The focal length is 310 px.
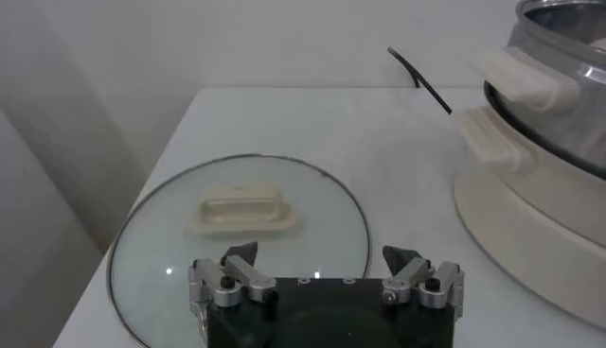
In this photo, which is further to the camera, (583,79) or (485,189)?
(485,189)

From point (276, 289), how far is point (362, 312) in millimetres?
41

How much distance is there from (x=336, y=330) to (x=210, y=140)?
0.426m

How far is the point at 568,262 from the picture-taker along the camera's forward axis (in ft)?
0.871

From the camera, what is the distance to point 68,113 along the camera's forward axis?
661mm

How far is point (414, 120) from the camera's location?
1.822ft

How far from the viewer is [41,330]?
0.602 metres

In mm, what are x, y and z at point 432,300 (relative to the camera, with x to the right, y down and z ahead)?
(59, 57, 142)

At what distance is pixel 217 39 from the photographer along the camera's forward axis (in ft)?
1.888

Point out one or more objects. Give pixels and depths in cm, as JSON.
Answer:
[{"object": "steamer", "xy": [549, 123], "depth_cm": 24.4}]

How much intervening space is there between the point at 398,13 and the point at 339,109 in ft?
0.646

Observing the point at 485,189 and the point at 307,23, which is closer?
the point at 485,189

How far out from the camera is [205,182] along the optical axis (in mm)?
417

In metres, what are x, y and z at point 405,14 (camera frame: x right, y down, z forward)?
(0.181, -0.288, 0.555)

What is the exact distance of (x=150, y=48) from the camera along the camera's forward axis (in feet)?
1.905

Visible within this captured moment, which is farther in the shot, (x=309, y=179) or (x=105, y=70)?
(x=105, y=70)

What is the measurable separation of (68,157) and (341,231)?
0.719 m

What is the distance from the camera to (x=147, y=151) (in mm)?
732
